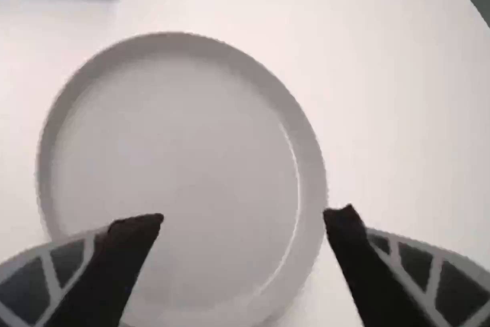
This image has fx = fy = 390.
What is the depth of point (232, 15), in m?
0.315
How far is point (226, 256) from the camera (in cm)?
23.6
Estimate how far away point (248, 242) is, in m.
0.246
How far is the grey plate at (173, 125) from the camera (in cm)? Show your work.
Physical size ≈ 18.6 cm
Edges: (84, 65), (288, 302)
Apparent size = √((288 − 84)² + (302 − 65)²) = 313 px
Distance from the camera = focal length × physical size / apparent size = 390 × 18.6 / 313 = 23.2 cm
